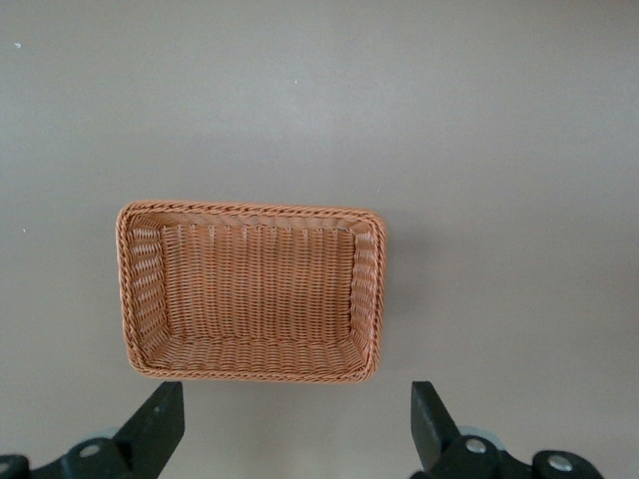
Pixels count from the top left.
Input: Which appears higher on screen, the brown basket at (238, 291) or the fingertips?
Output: The brown basket at (238, 291).
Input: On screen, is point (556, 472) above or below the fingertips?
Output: Below.
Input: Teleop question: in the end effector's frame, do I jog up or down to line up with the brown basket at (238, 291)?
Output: Down.
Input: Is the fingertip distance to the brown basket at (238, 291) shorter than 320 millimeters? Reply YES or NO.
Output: NO.
